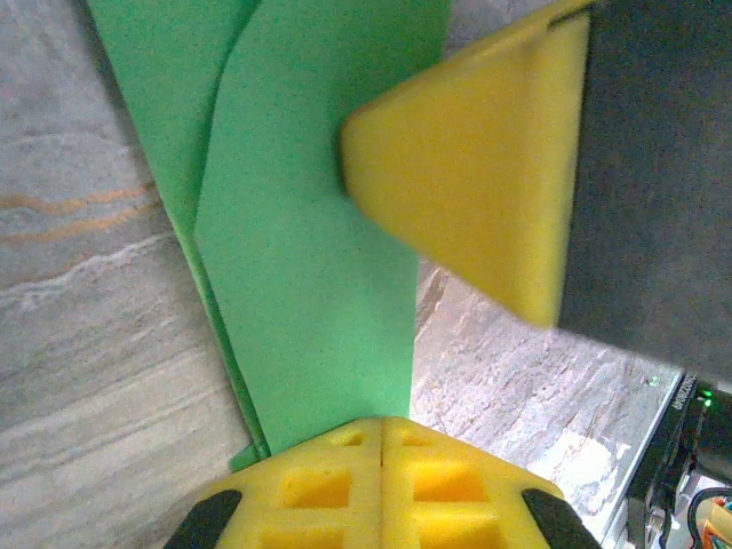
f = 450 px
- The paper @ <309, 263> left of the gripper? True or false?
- True
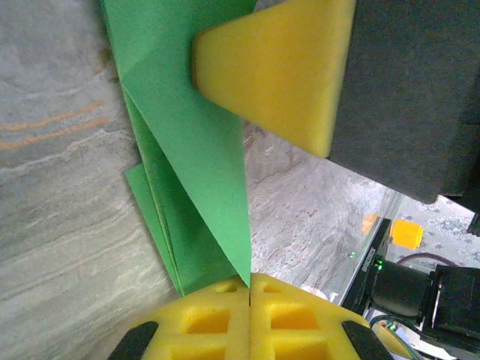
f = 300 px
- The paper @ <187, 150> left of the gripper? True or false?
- True
